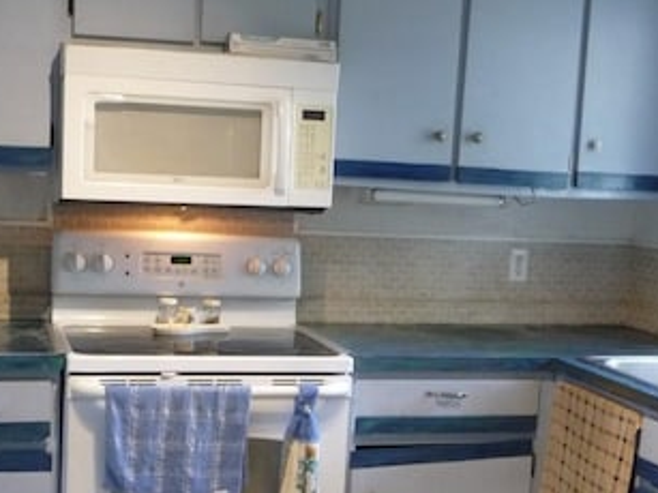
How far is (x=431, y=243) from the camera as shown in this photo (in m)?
3.77

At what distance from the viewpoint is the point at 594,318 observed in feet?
13.0

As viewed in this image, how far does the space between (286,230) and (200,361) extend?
750 millimetres

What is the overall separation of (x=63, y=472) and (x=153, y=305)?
649 mm

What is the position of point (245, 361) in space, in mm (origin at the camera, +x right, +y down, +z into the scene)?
(-212, 291, 2940)

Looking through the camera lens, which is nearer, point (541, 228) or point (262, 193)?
point (262, 193)

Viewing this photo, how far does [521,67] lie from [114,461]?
1.64 m

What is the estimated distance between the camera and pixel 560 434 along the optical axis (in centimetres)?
314

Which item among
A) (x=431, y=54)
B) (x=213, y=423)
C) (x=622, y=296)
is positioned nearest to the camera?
(x=213, y=423)

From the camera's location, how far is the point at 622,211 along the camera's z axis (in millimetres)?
3971

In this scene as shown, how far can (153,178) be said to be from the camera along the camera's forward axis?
307cm

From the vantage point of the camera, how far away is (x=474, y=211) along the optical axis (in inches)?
150

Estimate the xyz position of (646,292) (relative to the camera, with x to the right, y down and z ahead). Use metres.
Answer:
(1.06, 0.15, 3.89)

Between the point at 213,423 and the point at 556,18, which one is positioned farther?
the point at 556,18

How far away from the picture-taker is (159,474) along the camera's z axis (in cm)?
282

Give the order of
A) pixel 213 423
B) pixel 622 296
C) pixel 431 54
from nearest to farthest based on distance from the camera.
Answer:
pixel 213 423, pixel 431 54, pixel 622 296

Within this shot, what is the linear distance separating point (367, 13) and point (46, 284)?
1.21 meters

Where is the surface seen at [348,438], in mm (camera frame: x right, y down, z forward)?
(51, 507, 3059)

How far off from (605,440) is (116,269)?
4.63ft

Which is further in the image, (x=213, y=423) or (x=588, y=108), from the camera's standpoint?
(x=588, y=108)

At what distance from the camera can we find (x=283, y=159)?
124 inches

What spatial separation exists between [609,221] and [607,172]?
435mm

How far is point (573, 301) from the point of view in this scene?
393 centimetres
